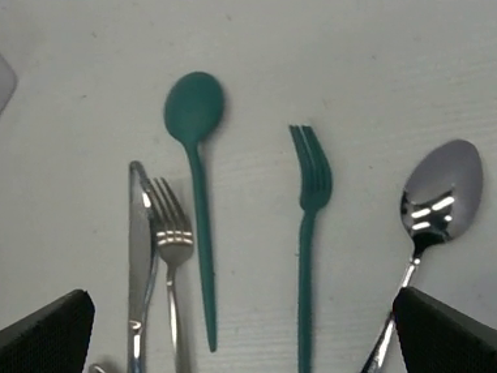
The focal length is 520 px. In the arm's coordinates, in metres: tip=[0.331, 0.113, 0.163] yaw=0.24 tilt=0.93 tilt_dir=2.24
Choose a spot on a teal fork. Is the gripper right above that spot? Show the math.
Teal fork: at (315, 193)
Where the gripper would land: (380, 247)
Gap right in the picture ≈ -0.034 m
Gap up in the picture ≈ 0.029 m
Picture right, in the arm's axes = (cos(yaw), sin(yaw)) = (cos(0.24), sin(0.24)) = (0.971, 0.238)
Picture up, in the arm's axes = (-sin(yaw), cos(yaw)) = (-0.238, 0.971)
Move = gap right * picture right + gap up * picture up = -0.034 * (0.971, 0.238) + 0.029 * (-0.238, 0.971) = (-0.040, 0.020) m
Goal = tip + move = (0.331, 0.113) + (-0.040, 0.020) = (0.291, 0.133) m
Distance to move = sqrt((-0.040)^2 + 0.020^2) = 0.045 m
Lined up (within 0.02 m)? 0.045 >= 0.02, so no
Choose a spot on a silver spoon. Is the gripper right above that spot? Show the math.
Silver spoon: at (442, 191)
Where the gripper would land: (380, 247)
Gap right in the picture ≈ 0.032 m
Gap up in the picture ≈ 0.030 m
Picture right, in the arm's axes = (cos(yaw), sin(yaw)) = (cos(0.24), sin(0.24)) = (0.971, 0.238)
Picture up, in the arm's axes = (-sin(yaw), cos(yaw)) = (-0.238, 0.971)
Move = gap right * picture right + gap up * picture up = 0.032 * (0.971, 0.238) + 0.030 * (-0.238, 0.971) = (0.024, 0.037) m
Goal = tip + move = (0.331, 0.113) + (0.024, 0.037) = (0.355, 0.150) m
Distance to move = sqrt(0.024^2 + 0.037^2) = 0.044 m
Lined up (within 0.02 m)? 0.044 >= 0.02, so no
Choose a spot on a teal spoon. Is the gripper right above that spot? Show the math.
Teal spoon: at (193, 110)
Where the gripper would land: (380, 247)
Gap right in the picture ≈ -0.113 m
Gap up in the picture ≈ 0.081 m
Picture right, in the arm's axes = (cos(yaw), sin(yaw)) = (cos(0.24), sin(0.24)) = (0.971, 0.238)
Picture up, in the arm's axes = (-sin(yaw), cos(yaw)) = (-0.238, 0.971)
Move = gap right * picture right + gap up * picture up = -0.113 * (0.971, 0.238) + 0.081 * (-0.238, 0.971) = (-0.129, 0.052) m
Goal = tip + move = (0.331, 0.113) + (-0.129, 0.052) = (0.202, 0.165) m
Distance to move = sqrt((-0.129)^2 + 0.052^2) = 0.139 m
Lined up (within 0.02 m)? 0.139 >= 0.02, so no
